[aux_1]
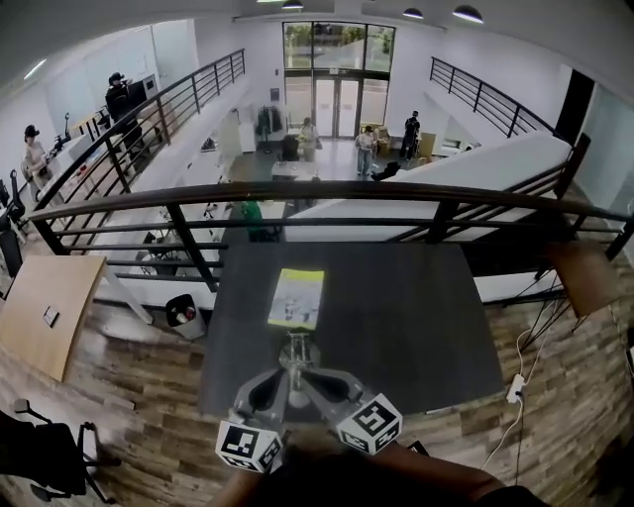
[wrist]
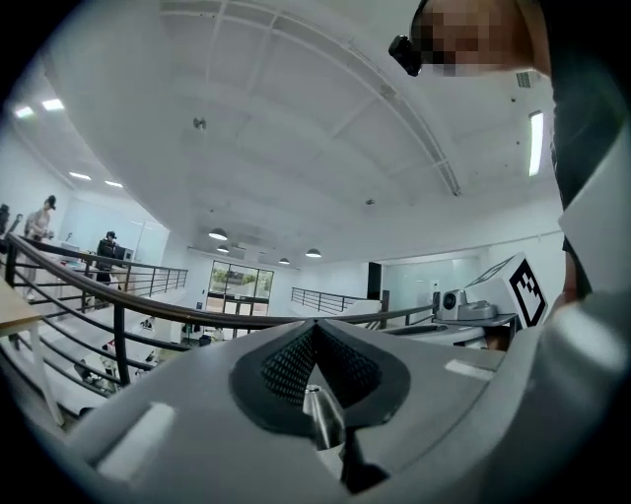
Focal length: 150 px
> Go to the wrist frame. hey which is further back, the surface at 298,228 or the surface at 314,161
surface at 298,228
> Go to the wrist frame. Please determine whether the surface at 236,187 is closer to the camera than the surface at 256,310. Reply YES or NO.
YES
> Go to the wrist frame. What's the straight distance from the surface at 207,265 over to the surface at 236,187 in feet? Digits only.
14
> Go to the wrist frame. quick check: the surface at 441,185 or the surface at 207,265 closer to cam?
surface at 441,185
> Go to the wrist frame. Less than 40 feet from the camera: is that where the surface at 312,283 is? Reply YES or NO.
YES
